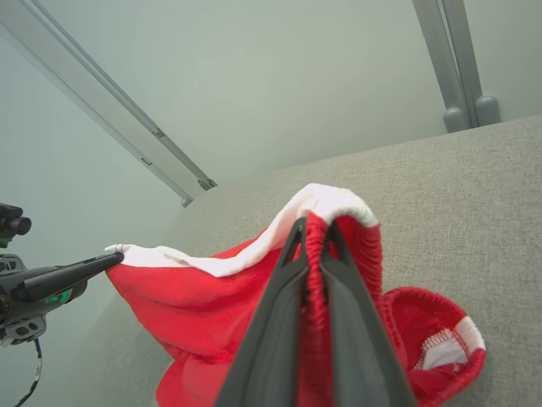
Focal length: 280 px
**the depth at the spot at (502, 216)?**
Close to 193 mm.

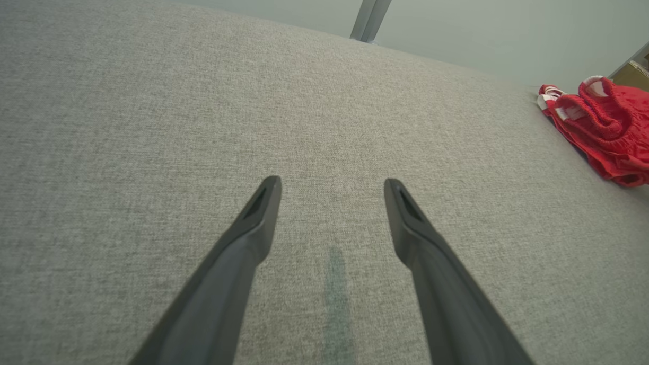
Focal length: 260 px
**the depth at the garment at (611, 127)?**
Close to 276 mm.

